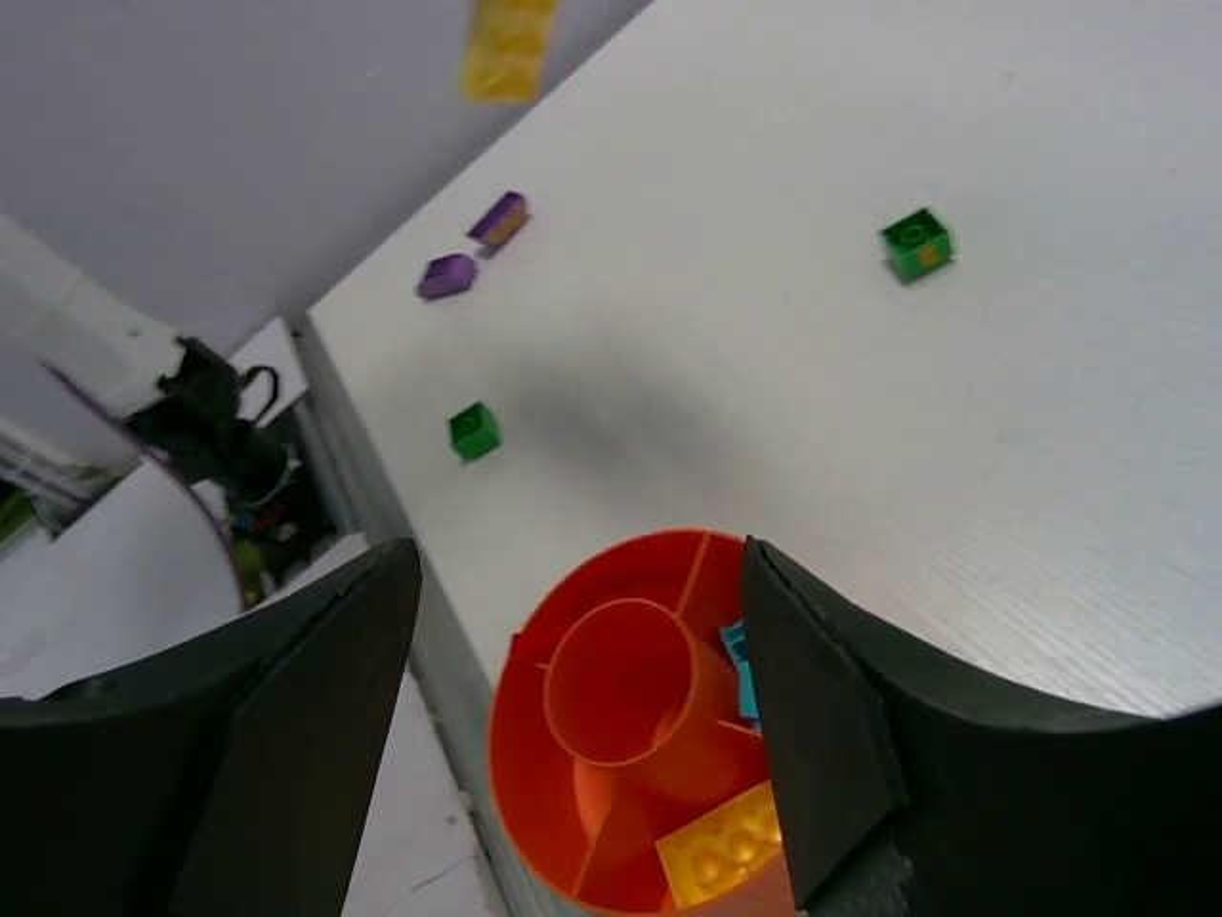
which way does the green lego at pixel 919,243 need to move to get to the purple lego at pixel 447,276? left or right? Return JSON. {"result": "left"}
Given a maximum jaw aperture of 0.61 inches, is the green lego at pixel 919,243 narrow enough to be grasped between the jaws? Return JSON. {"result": false}
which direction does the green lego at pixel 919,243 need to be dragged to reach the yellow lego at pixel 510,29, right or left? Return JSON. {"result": "left"}
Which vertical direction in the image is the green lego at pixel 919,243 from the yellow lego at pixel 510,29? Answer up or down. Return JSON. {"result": "down"}
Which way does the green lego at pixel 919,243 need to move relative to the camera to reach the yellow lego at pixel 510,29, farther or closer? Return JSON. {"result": "closer"}
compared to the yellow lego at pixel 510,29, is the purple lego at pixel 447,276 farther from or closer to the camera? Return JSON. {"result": "farther"}
